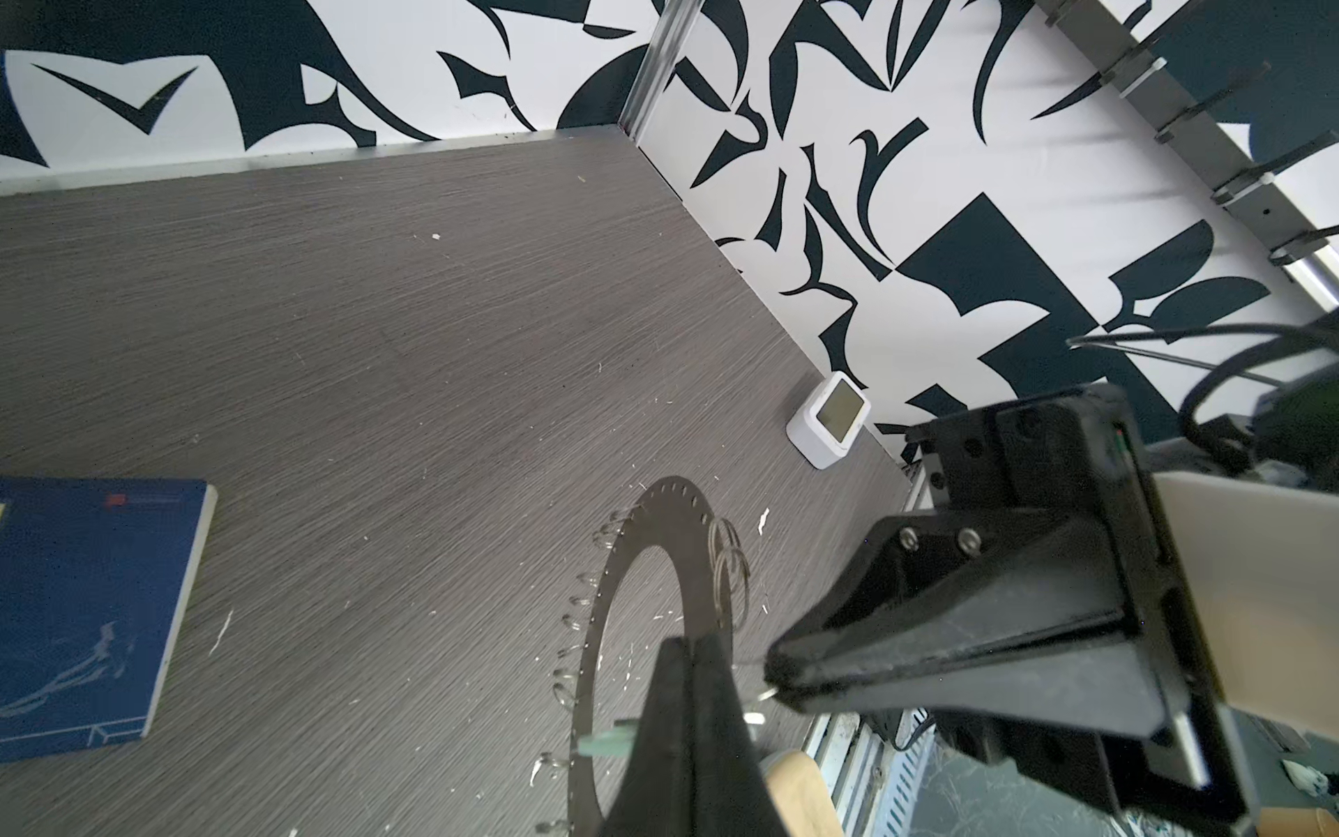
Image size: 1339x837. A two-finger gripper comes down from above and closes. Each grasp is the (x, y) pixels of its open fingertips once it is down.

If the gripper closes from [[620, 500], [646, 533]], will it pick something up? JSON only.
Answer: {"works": true}

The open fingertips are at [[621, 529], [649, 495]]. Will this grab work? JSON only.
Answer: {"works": false, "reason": "too_narrow"}

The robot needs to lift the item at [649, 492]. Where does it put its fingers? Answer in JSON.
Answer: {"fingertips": [[616, 495], [654, 527]]}

